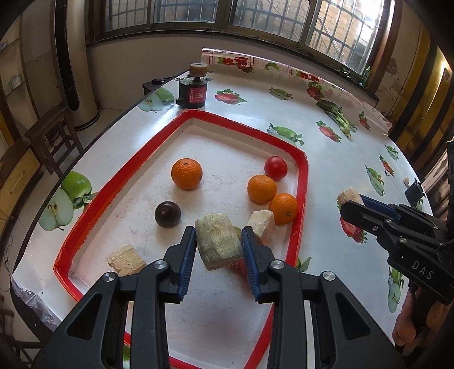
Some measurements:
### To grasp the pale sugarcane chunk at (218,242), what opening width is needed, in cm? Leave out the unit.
2.7

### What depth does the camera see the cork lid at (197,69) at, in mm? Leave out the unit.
270

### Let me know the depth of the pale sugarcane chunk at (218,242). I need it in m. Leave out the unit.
0.106

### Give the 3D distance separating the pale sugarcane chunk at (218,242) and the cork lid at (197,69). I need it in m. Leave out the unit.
0.301

